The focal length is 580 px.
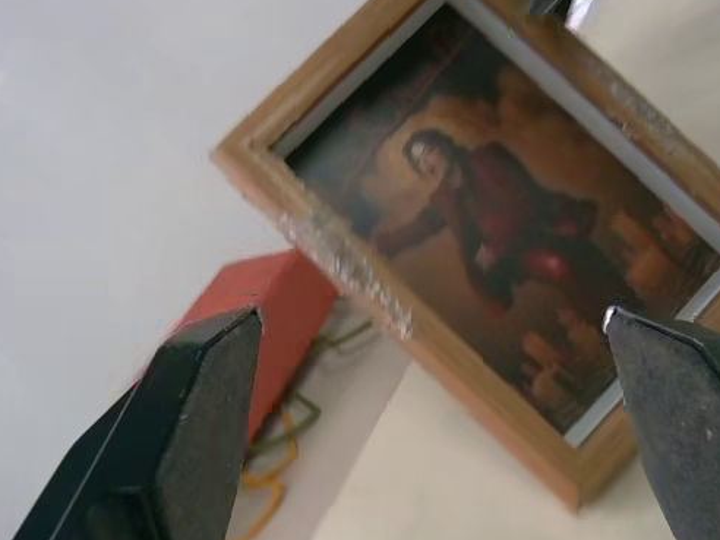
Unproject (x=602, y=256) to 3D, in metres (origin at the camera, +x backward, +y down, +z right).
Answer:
(-0.194, -0.004, 0.081)

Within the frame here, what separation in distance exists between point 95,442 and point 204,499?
0.052 ft

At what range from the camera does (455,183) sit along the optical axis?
200mm

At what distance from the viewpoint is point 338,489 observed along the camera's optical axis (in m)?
0.285

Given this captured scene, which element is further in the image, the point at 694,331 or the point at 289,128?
the point at 289,128

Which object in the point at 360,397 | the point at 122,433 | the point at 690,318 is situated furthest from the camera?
the point at 360,397

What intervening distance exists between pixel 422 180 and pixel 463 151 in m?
0.017

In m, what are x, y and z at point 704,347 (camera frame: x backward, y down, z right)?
(-0.076, 0.010, 0.046)

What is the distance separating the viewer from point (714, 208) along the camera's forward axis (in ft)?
0.626

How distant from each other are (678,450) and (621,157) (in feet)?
0.462

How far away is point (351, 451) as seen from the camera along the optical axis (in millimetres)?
301

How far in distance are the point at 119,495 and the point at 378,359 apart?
300 mm

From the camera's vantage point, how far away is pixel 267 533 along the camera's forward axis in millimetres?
300

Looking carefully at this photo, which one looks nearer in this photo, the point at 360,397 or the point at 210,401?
the point at 210,401

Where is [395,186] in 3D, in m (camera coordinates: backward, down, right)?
(-0.200, -0.028, 0.012)

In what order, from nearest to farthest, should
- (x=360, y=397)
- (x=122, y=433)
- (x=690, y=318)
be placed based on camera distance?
(x=122, y=433)
(x=690, y=318)
(x=360, y=397)

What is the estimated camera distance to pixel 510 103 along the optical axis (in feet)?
0.667

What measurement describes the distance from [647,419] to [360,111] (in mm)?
144

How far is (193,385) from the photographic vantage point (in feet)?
0.239

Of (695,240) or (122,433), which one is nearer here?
(122,433)

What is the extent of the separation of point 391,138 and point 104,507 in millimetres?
162

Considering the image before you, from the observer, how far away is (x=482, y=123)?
20.3 centimetres

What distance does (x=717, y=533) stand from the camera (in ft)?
0.232
